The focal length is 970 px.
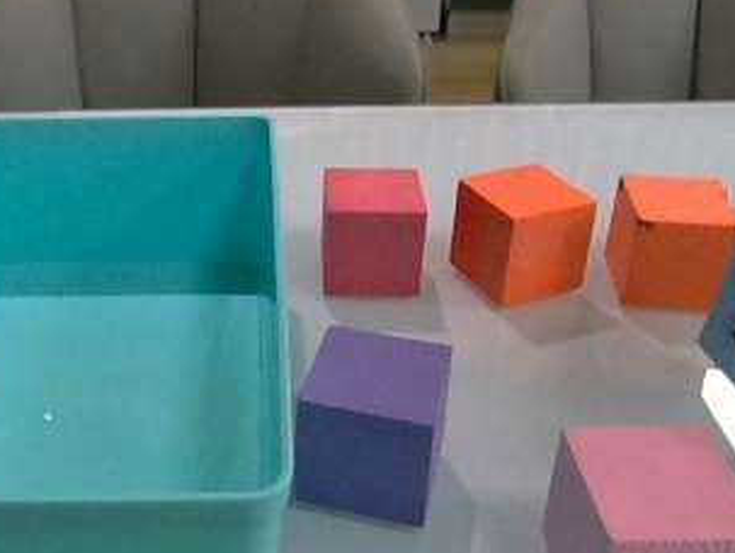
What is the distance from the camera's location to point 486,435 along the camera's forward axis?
1.606 ft

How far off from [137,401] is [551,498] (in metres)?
0.210

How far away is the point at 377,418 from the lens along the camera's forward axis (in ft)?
1.299

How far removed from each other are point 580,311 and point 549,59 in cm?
46.2

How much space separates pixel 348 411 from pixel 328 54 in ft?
2.105

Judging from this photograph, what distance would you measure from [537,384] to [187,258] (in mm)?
220

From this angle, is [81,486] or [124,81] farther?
[124,81]

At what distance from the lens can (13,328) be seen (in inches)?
21.13

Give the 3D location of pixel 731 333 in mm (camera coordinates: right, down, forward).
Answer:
(156, 25, 446)

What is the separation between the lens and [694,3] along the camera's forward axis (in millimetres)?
1055

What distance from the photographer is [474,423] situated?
0.497 m

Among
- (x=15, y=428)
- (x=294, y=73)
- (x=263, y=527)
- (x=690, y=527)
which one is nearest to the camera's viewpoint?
(x=263, y=527)

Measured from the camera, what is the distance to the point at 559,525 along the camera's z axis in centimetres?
40.4

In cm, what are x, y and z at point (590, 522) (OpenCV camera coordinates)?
(8.0, 9.0, 36.9)

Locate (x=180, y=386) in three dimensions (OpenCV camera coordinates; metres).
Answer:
(-0.099, 0.058, 0.502)

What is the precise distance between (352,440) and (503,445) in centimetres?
10.6

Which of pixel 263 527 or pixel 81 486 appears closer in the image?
pixel 263 527

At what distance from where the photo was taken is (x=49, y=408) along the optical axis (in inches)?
18.86

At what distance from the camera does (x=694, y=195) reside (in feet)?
1.929

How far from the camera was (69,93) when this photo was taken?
0.992 meters

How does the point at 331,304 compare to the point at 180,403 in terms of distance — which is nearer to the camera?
the point at 180,403

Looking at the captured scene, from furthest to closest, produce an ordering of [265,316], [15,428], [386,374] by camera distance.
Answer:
[265,316]
[15,428]
[386,374]

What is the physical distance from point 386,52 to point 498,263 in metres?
0.424
